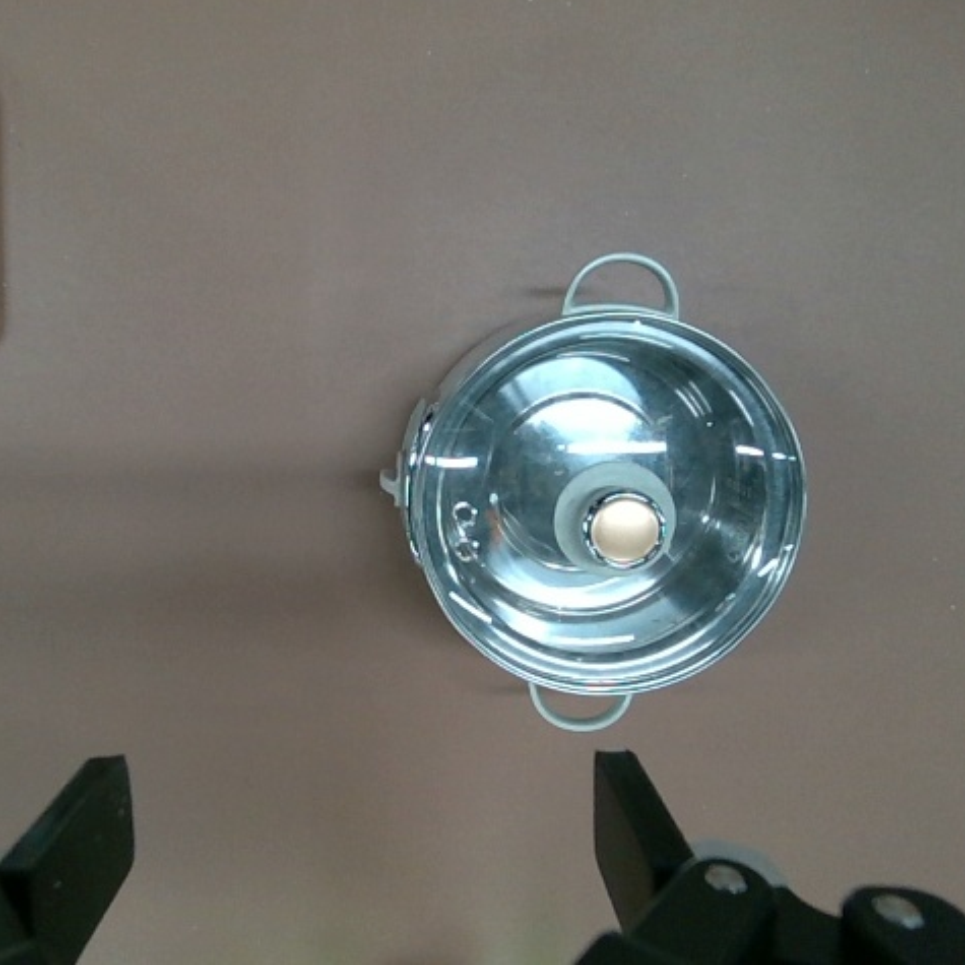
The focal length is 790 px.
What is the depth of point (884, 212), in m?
0.578
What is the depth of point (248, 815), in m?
0.675
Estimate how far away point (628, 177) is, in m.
0.581
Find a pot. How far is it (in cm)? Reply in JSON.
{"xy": [598, 488], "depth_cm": 44.7}
